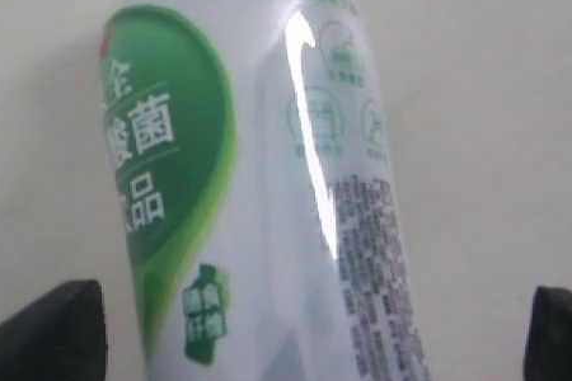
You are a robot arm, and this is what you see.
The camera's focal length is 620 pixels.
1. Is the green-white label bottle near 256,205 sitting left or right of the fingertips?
left
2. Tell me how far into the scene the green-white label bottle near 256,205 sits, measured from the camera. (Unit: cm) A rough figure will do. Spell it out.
eleven centimetres
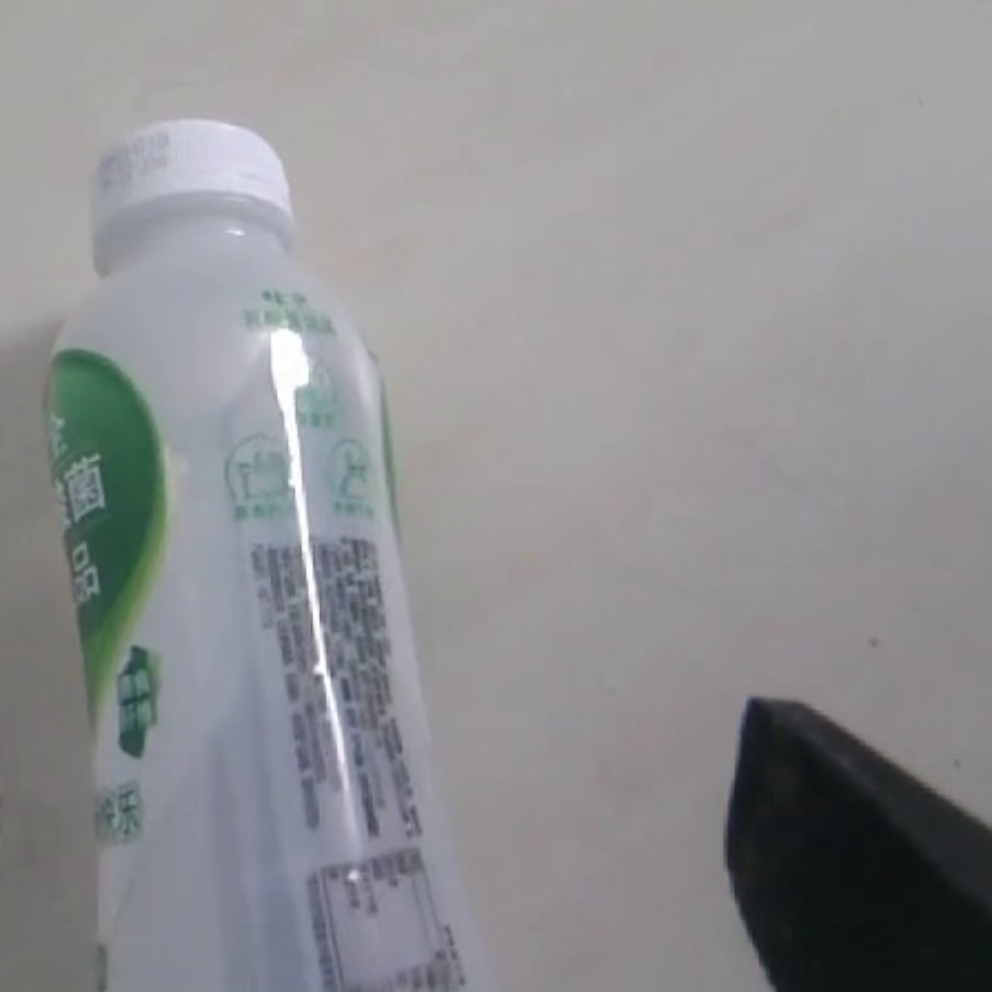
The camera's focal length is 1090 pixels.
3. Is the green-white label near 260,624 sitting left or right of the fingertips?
left
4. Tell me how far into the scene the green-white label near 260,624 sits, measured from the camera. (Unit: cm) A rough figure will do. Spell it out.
seventeen centimetres
